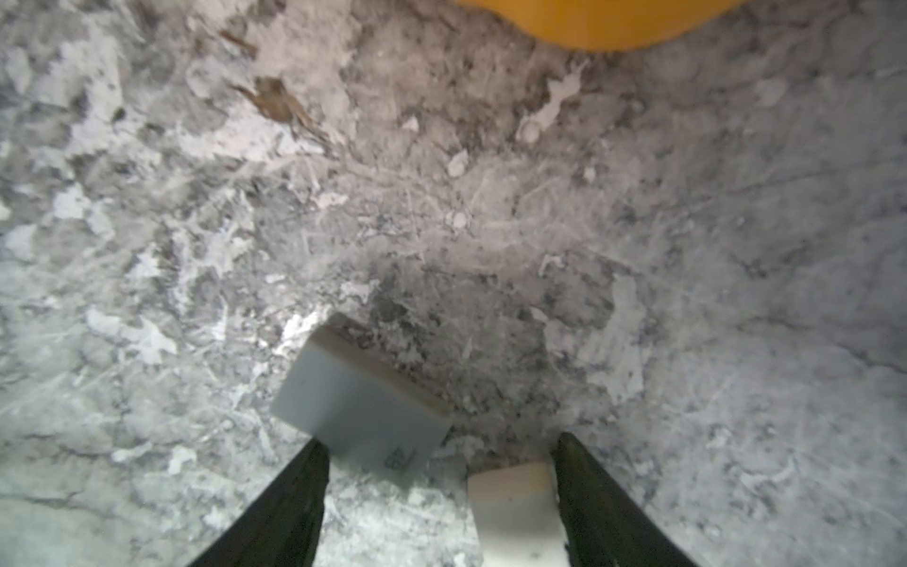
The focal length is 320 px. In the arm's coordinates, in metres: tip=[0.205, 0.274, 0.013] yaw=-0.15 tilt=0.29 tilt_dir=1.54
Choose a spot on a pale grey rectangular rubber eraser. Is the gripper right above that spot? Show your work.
Pale grey rectangular rubber eraser: pixel (358, 407)
Where the gripper would land: (444, 449)
Gap right in the image ≈ -0.023 m
Gap up in the image ≈ 0.019 m
Image right, in the arm's axes = (cos(yaw), sin(yaw)) = (cos(-0.15), sin(-0.15)) = (0.989, -0.149)
Image up, in the arm's axes = (-sin(yaw), cos(yaw)) = (0.149, 0.989)
Move = gap right × image right + gap up × image up = -0.023 × (0.989, -0.149) + 0.019 × (0.149, 0.989) = (-0.020, 0.022) m
Target = tip + move = (0.205, 0.274) + (-0.020, 0.022) = (0.185, 0.296) m
Distance to move = √((-0.020)² + 0.022²) = 0.030 m
Lined up (within 0.02 m)? 0.030 ≥ 0.02, so no
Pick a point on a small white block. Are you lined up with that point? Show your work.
Small white block: pixel (515, 510)
Where the gripper would land: (444, 449)
Gap right in the image ≈ 0.020 m
Gap up in the image ≈ -0.011 m
Image right, in the arm's axes = (cos(yaw), sin(yaw)) = (cos(-0.15), sin(-0.15)) = (0.989, -0.149)
Image up, in the arm's axes = (-sin(yaw), cos(yaw)) = (0.149, 0.989)
Move = gap right × image right + gap up × image up = 0.020 × (0.989, -0.149) + (-0.011) × (0.149, 0.989) = (0.018, -0.014) m
Target = tip + move = (0.205, 0.274) + (0.018, -0.014) = (0.223, 0.260) m
Distance to move = √(0.018² + (-0.014)²) = 0.023 m
Lined up (within 0.02 m)? 0.023 ≥ 0.02, so no
